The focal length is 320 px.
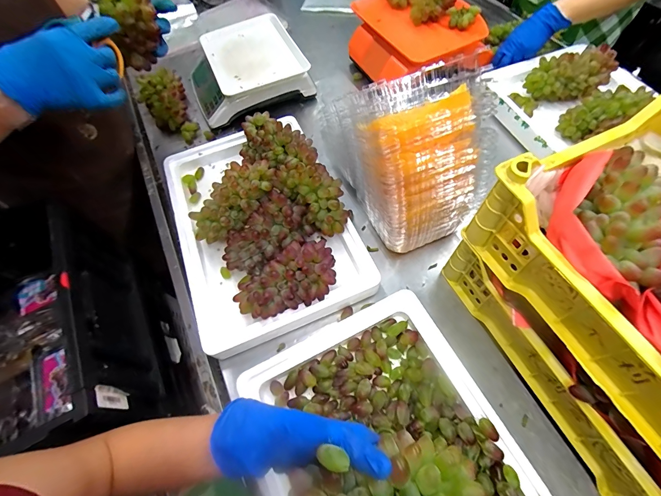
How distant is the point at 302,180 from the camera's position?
0.534 m

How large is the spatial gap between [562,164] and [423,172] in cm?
16.1

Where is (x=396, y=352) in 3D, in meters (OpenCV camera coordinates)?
(0.101, 0.160, 0.483)

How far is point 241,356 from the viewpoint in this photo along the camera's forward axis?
0.518 metres

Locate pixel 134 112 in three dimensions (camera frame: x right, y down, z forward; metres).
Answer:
(-0.506, -0.348, 0.817)

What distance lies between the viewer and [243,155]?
649 millimetres

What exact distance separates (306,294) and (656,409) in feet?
1.318

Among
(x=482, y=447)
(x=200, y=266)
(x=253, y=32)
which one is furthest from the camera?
(x=253, y=32)

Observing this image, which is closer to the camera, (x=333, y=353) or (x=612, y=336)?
(x=612, y=336)

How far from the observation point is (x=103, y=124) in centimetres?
64.5

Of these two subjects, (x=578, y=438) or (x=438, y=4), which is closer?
(x=578, y=438)

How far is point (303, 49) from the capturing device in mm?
871

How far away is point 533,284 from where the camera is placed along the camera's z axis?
380 mm

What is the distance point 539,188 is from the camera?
371 millimetres

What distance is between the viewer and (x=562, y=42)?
31.65 inches

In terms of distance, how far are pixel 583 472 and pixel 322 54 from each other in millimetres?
1022

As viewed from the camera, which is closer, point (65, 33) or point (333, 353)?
point (65, 33)

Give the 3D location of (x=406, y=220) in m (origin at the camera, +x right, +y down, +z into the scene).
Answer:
(0.119, -0.043, 0.496)

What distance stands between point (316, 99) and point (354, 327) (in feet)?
1.968

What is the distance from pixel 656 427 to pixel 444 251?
1.098 ft

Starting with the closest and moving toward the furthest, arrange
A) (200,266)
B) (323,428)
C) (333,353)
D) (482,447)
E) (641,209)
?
(323,428), (641,209), (482,447), (333,353), (200,266)

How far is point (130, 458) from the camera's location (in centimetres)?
28.4

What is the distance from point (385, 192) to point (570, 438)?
40.9cm
